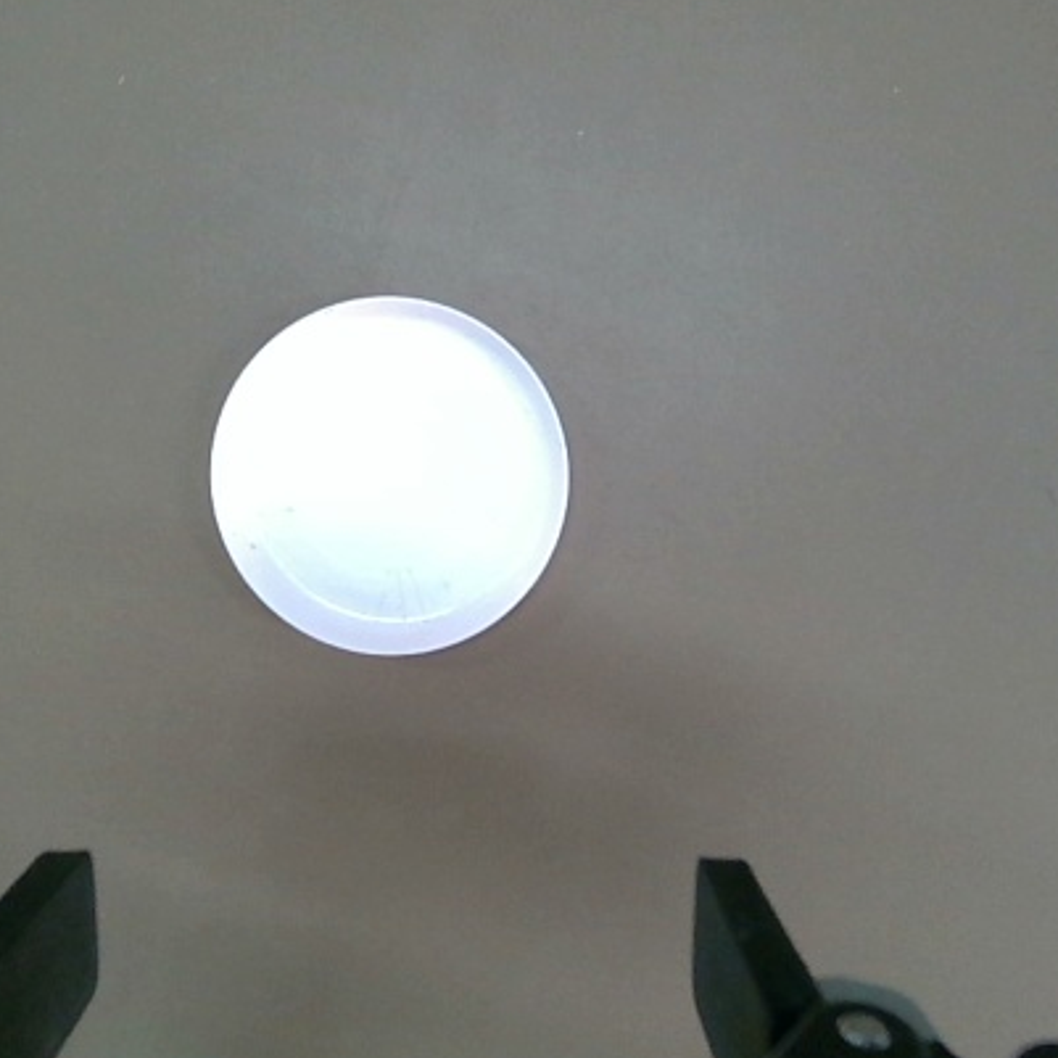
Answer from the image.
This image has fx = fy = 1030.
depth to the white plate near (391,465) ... 54 cm.
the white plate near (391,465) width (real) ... 19 cm.
